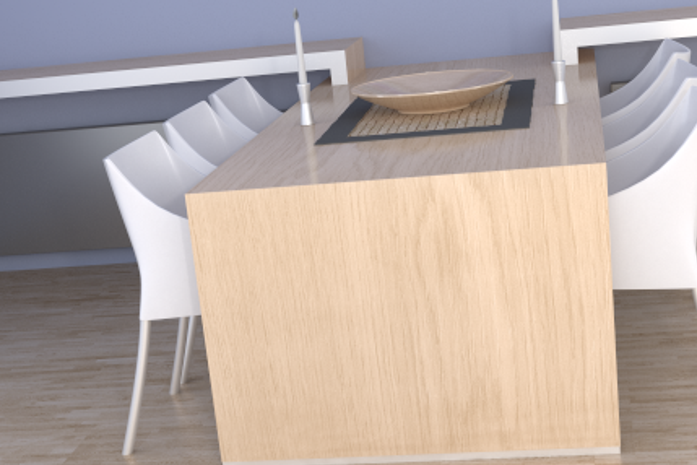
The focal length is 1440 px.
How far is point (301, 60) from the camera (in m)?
4.30
